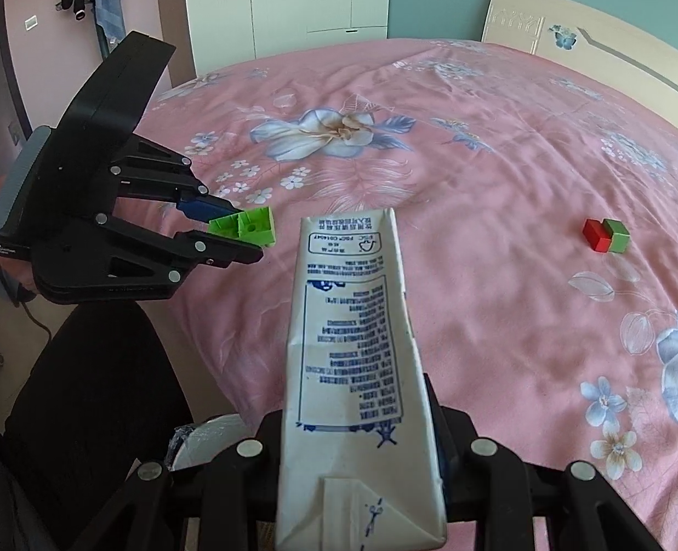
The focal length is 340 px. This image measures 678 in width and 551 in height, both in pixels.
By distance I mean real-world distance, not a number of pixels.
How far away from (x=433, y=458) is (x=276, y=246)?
249 mm

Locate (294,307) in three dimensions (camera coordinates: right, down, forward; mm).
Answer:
(-14, 10, 103)

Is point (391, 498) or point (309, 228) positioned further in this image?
point (309, 228)

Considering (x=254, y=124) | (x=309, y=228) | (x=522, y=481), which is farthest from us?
(x=254, y=124)

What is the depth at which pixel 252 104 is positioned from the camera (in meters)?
0.593

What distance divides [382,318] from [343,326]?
0.011 m

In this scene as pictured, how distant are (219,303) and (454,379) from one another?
20.4 centimetres

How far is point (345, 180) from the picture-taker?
0.362 m

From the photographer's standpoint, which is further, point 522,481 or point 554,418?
point 554,418

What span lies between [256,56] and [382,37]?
114.7 cm

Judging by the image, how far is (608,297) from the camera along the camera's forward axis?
9.70 inches

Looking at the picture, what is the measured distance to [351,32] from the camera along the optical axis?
6.744 feet

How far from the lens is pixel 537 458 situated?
162mm

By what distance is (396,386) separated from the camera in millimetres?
79

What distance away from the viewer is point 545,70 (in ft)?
3.816

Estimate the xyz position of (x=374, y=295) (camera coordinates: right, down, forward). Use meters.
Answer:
(0.011, 0.006, 0.102)

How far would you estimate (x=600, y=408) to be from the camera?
17.4 centimetres

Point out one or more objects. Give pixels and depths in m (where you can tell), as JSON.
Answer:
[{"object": "white milk carton", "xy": [355, 373], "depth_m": 0.085}, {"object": "headboard", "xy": [615, 49]}, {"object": "block", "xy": [245, 226], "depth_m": 0.217}]
